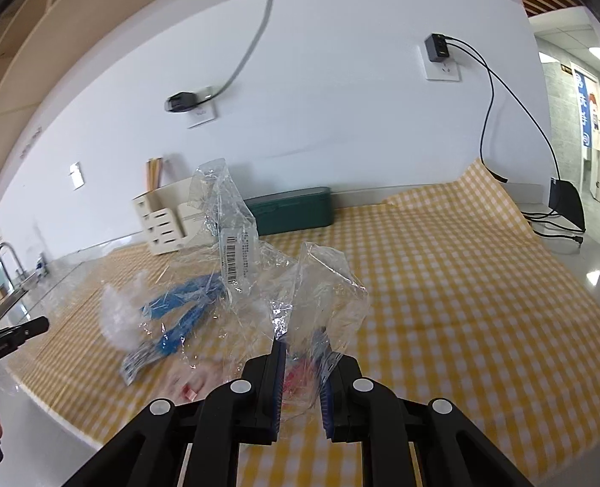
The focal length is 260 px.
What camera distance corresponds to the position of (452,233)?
1.388 feet

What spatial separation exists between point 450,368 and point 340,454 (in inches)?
5.01

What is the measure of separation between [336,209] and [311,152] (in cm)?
14.7

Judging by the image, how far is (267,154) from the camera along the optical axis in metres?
0.592

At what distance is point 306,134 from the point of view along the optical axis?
22.02 inches

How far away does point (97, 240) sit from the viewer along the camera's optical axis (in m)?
0.782

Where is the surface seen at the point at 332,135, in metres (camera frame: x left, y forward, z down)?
(-0.074, 0.553, -0.245)

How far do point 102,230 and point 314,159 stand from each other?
78.0 centimetres

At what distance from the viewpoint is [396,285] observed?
1.073 ft

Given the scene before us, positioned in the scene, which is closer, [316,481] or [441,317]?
[316,481]

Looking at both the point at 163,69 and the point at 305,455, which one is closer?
the point at 305,455

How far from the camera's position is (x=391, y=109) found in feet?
1.651

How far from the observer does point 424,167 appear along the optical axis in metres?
0.548

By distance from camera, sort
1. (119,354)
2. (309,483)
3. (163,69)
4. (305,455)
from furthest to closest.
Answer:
(163,69) → (119,354) → (305,455) → (309,483)

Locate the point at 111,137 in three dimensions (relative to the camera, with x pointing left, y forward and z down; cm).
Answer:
(57.0, 60.0, -34.4)

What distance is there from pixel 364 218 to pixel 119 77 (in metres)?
0.802

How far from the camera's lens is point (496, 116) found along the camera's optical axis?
0.446 meters

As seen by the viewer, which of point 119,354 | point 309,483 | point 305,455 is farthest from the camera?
point 119,354

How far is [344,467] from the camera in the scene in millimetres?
136

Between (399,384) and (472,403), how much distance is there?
0.072 meters

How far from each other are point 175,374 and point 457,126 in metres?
0.704

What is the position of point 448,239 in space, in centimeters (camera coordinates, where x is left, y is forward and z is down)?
(-26.1, 40.8, -1.2)

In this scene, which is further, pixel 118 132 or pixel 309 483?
pixel 118 132
